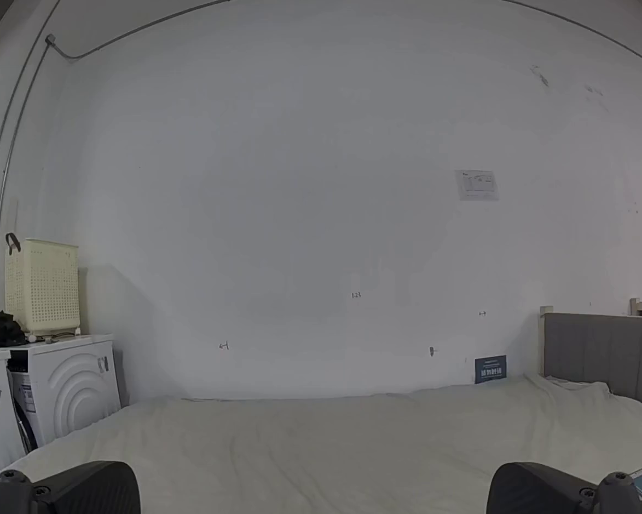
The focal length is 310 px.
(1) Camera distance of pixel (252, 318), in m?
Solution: 1.416 m
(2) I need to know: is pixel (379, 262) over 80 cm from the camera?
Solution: Yes
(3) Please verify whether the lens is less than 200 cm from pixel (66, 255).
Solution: Yes
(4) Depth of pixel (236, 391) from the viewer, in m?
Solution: 1.358 m
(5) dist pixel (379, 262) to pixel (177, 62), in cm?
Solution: 184.4 cm
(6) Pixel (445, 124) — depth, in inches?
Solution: 59.7 in
